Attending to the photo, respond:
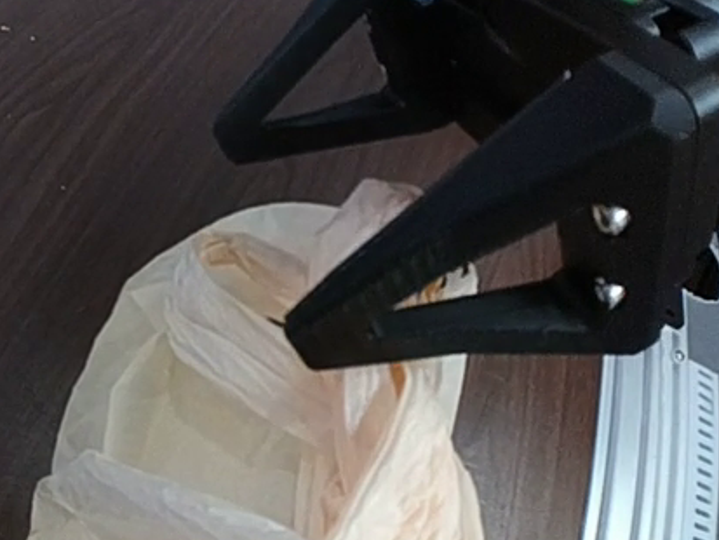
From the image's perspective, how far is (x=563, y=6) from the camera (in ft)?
0.35

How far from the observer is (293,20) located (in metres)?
0.53

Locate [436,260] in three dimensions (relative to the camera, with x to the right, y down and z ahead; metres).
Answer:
(0.013, -0.002, 0.101)

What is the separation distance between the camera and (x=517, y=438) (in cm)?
35.7

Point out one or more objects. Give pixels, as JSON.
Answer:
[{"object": "plastic bag", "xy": [185, 441]}]

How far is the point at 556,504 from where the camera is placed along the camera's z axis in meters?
0.34

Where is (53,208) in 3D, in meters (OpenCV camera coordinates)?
(-0.202, -0.043, 0.351)

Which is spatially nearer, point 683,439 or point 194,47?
point 683,439

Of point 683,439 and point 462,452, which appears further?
point 683,439

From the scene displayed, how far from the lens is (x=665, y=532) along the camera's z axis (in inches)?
13.70

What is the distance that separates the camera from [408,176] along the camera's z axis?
1.493 ft

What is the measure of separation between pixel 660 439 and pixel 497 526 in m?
0.16

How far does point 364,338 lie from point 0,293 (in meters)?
0.29

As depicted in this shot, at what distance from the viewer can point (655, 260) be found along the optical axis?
0.335 feet

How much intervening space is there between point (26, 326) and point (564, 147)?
318 millimetres

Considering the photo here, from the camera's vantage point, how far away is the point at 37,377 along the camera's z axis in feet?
0.95

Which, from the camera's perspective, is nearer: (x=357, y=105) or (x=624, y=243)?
(x=624, y=243)

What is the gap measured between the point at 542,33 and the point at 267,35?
445 millimetres
